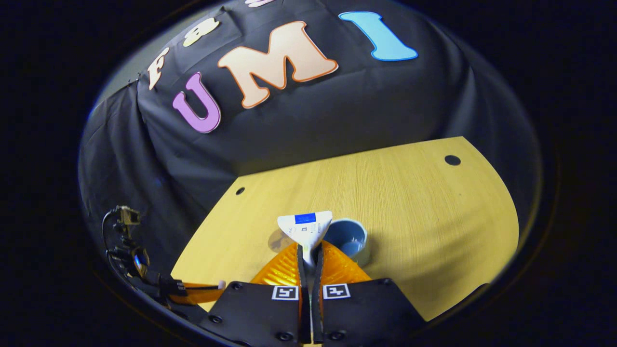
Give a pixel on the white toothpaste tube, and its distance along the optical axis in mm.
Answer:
(304, 226), 128 mm

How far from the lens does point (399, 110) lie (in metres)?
0.397

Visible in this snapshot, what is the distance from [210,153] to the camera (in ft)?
2.180

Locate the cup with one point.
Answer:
(347, 238)

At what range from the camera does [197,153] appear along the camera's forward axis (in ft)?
2.199

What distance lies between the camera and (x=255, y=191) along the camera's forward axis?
611mm

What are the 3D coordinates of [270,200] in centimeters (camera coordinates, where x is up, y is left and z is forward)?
(-8.8, 13.2, 51.7)

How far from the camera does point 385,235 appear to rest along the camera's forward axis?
0.851ft

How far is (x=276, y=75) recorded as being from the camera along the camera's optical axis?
38.7 cm

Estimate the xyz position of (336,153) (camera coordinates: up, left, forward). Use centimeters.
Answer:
(10.7, -10.4, 57.6)

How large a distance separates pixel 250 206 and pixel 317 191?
258 millimetres

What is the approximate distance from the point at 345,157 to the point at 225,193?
0.617 meters

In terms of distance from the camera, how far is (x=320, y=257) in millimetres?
103

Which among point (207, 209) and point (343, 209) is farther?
point (207, 209)

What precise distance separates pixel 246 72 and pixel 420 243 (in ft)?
2.343

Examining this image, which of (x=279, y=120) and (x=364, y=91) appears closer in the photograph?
(x=364, y=91)

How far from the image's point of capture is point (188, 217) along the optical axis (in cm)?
76.0

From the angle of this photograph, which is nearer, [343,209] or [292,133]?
[343,209]

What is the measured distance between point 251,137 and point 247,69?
31.5 cm

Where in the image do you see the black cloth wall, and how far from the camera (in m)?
[298,125], 0.517 m
